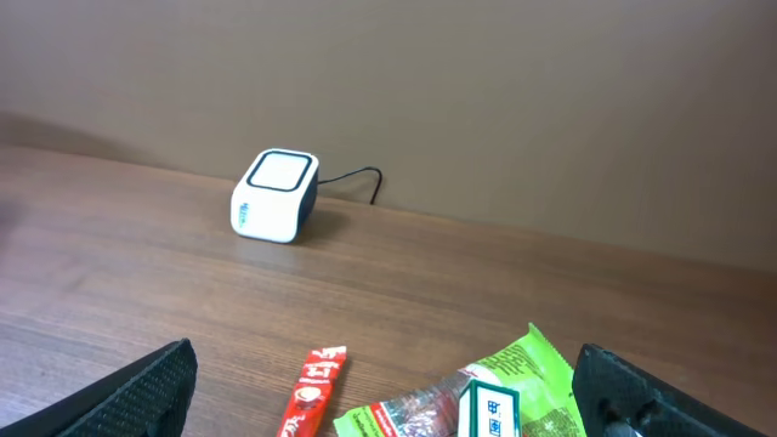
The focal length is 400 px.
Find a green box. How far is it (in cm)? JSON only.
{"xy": [489, 418], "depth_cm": 23.0}
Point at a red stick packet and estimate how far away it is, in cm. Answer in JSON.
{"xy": [324, 362], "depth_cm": 32.6}
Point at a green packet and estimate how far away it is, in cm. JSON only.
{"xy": [527, 368], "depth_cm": 28.7}
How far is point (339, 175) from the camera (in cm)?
64.3
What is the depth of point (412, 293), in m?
0.44
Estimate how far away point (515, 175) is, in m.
0.59
